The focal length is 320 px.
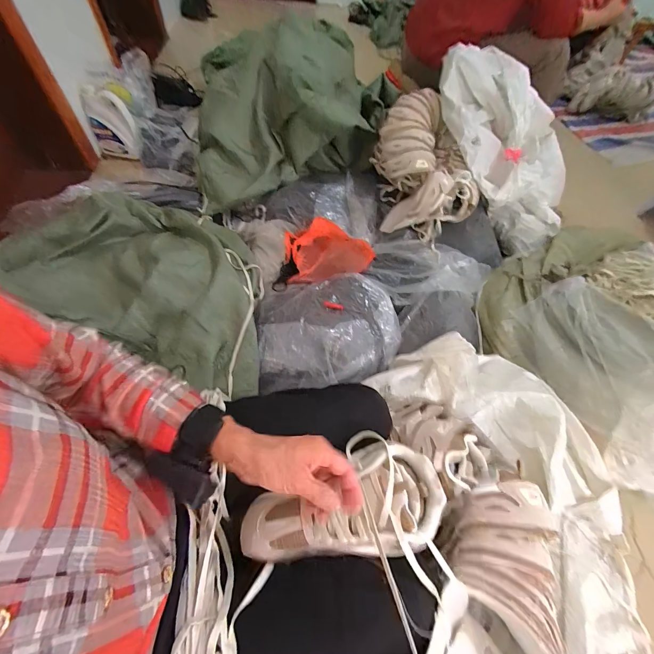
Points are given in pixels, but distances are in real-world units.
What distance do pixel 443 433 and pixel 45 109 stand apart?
162.3 centimetres

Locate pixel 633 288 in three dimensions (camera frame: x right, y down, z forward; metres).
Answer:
(0.870, -0.110, 0.896)

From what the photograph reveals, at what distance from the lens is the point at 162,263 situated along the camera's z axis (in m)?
0.80

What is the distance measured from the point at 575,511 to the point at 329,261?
84.6cm

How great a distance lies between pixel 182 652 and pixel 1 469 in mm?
274

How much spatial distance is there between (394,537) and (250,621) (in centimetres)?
17.1

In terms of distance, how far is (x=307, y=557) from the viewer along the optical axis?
0.38m

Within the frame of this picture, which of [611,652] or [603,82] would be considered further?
[603,82]

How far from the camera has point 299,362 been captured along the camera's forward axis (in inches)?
28.63

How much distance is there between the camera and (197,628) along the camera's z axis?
1.016ft

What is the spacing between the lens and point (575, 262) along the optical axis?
0.96m

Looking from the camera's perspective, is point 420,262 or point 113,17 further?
point 113,17

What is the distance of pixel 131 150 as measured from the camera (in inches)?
50.54

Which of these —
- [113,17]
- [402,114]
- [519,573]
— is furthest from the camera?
[113,17]

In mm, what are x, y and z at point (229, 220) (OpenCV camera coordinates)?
(-321, -349, 1037)

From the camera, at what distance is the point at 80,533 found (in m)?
0.20

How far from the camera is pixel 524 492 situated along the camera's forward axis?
17.69 inches

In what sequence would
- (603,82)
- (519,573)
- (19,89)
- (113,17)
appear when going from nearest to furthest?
(519,573) → (19,89) → (113,17) → (603,82)

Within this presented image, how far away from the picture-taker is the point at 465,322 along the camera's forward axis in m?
0.92

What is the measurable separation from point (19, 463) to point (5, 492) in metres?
0.01

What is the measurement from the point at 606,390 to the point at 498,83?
3.310 ft

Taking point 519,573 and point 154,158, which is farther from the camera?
point 154,158

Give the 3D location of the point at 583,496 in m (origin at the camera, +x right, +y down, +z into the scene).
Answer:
(0.558, 0.368, 0.687)
